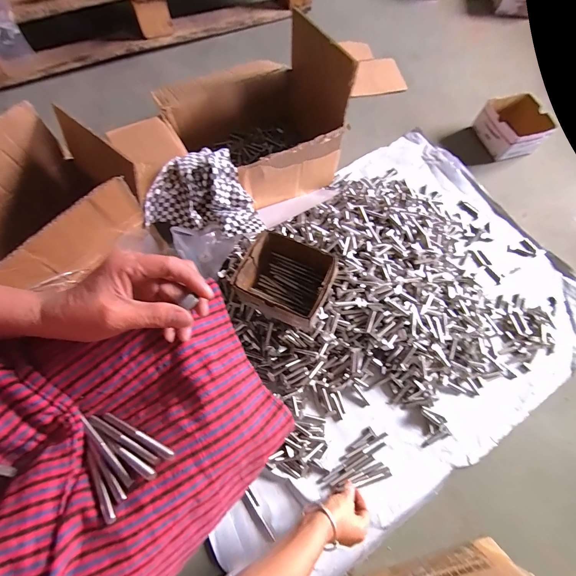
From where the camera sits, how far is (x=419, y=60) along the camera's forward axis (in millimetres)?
1052

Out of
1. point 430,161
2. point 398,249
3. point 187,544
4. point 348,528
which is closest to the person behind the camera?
point 187,544

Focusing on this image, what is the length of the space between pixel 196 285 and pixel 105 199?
0.33 m

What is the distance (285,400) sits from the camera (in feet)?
1.91

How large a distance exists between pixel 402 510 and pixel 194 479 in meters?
0.47

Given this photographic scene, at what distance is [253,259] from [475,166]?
2.469ft

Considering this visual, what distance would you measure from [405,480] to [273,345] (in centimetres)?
35.1

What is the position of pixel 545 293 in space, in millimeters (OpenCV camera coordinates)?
(617, 13, 706)

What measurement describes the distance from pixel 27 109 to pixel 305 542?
2.546ft

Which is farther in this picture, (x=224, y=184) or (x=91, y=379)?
(x=224, y=184)

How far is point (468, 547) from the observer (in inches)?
19.48

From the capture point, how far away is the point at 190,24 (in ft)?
3.30

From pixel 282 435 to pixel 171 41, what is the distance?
1.26m

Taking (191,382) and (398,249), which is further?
(398,249)

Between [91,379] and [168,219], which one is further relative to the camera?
[168,219]

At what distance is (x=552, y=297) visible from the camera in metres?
0.70

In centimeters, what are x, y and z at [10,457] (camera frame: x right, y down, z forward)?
(-24.6, 15.1, 26.1)

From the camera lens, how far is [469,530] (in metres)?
0.55

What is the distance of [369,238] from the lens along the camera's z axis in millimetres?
644

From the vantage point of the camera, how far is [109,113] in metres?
1.04

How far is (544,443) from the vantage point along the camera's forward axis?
0.60m

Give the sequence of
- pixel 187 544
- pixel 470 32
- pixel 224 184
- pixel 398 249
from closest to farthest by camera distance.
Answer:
1. pixel 187 544
2. pixel 224 184
3. pixel 398 249
4. pixel 470 32

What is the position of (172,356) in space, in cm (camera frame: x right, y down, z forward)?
(-10.9, 6.5, 27.8)
